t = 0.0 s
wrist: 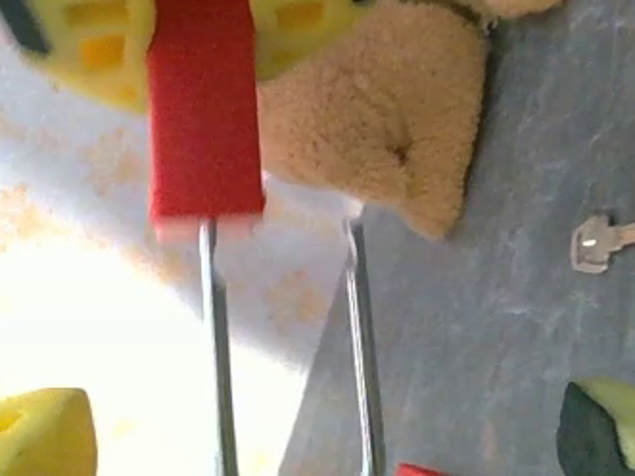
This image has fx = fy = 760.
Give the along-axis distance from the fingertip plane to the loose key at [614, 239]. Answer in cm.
17.2cm
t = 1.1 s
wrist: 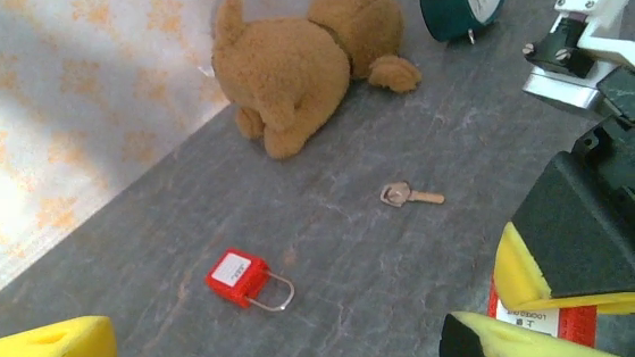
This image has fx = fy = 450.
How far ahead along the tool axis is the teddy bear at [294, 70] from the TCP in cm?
38.2cm
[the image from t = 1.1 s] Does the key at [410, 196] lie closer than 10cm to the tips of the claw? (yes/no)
No
